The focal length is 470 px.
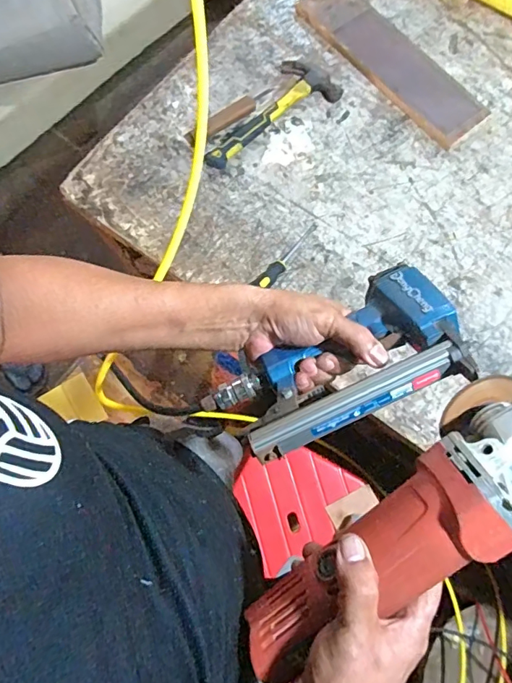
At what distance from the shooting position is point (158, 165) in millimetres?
819

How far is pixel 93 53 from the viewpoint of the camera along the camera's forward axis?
1522 millimetres

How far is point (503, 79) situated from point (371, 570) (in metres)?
0.948

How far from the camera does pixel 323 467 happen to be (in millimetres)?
951

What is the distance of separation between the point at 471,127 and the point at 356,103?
21.3 cm

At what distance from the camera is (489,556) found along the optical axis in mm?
303

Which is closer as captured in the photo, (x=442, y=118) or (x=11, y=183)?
(x=442, y=118)

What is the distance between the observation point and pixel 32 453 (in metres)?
0.230

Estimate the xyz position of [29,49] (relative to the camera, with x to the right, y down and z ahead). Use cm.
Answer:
(-68.0, -88.4, 142.8)

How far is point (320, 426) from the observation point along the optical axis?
0.360m

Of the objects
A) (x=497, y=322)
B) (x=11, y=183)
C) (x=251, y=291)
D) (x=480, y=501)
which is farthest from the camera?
(x=11, y=183)

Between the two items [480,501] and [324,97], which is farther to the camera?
[324,97]

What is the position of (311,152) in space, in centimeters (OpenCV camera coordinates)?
(10.2, -34.1, 82.9)

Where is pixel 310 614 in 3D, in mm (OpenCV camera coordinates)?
(38, 185, 323)

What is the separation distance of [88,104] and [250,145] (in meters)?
1.197

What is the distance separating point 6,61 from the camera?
144.6 centimetres

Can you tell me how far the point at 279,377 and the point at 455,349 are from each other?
5.76 inches

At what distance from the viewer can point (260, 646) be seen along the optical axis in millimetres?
334

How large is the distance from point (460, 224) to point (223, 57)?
0.537m

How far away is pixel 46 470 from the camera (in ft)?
0.756

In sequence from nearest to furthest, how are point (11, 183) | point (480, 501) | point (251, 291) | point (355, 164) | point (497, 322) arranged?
point (480, 501), point (251, 291), point (497, 322), point (355, 164), point (11, 183)

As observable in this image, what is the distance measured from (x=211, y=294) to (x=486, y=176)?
2.138ft

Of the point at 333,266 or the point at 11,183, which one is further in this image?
the point at 11,183
